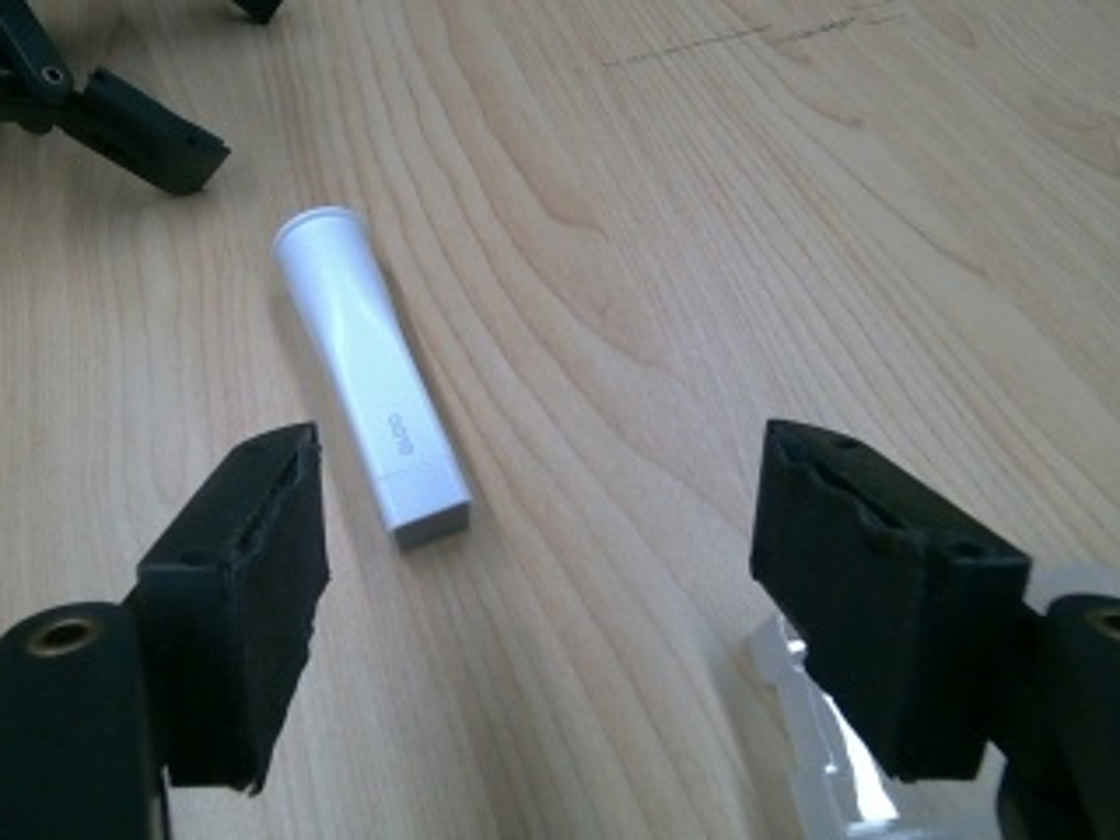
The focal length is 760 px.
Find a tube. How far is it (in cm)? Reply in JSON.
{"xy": [372, 376], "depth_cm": 17.7}
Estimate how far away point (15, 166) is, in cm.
24.3
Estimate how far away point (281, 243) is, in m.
0.196
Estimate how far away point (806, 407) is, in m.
0.195
